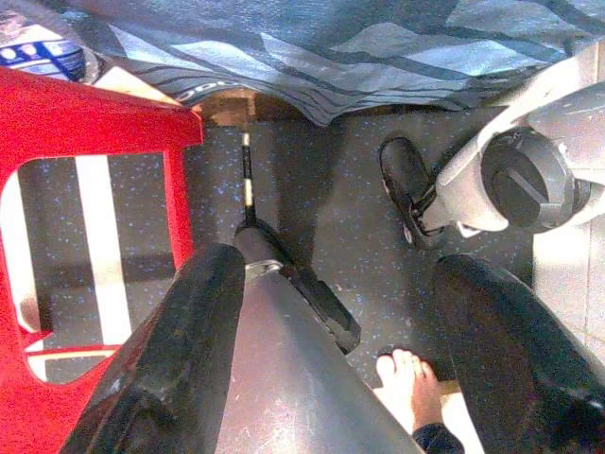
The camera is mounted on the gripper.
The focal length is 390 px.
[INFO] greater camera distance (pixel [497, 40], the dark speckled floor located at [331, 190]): dark speckled floor located at [331, 190]
